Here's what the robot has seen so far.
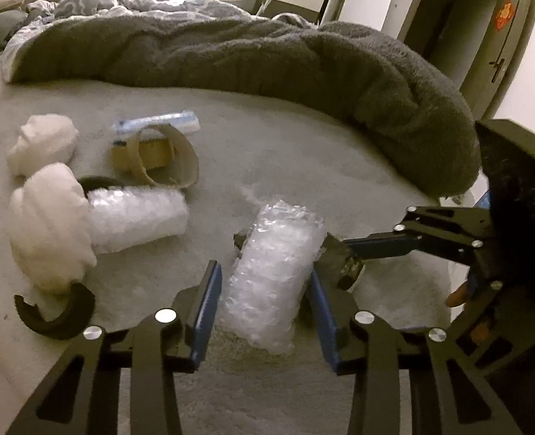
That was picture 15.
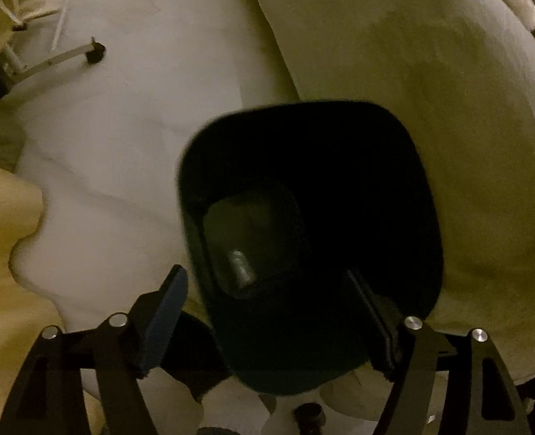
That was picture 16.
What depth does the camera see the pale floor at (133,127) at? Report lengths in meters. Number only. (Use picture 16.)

0.409

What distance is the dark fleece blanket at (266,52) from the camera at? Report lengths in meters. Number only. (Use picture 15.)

0.286

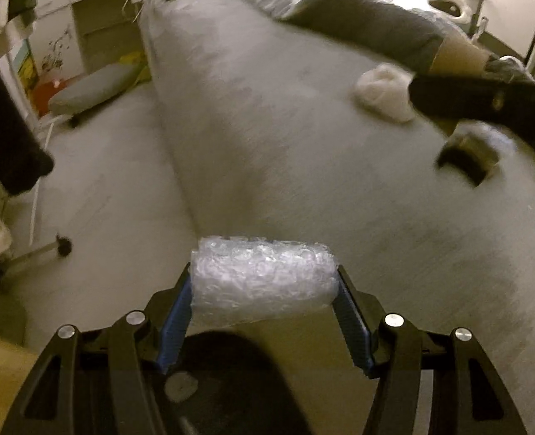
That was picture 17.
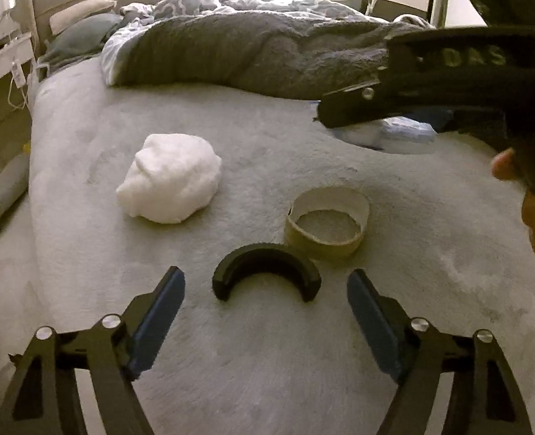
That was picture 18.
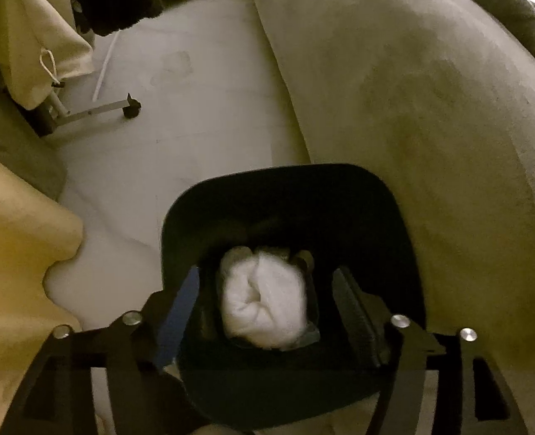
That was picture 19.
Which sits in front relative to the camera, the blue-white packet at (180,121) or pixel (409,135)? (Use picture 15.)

blue-white packet at (180,121)

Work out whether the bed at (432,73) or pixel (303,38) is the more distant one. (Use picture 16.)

pixel (303,38)

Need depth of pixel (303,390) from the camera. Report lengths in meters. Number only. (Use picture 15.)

0.102

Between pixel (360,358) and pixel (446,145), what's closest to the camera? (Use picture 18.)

pixel (360,358)

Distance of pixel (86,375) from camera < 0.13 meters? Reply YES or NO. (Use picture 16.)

NO

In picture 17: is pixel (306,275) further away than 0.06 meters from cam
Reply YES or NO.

YES

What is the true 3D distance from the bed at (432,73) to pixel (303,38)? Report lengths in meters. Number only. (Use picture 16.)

0.238

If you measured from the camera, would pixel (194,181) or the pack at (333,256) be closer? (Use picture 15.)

pack at (333,256)

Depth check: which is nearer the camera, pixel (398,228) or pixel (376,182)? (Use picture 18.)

pixel (398,228)

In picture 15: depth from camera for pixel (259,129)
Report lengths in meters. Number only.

0.251

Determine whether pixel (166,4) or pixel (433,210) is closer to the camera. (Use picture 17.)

pixel (433,210)

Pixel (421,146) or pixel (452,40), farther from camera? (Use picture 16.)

pixel (421,146)

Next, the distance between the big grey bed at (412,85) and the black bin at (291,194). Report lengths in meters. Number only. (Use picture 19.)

0.171

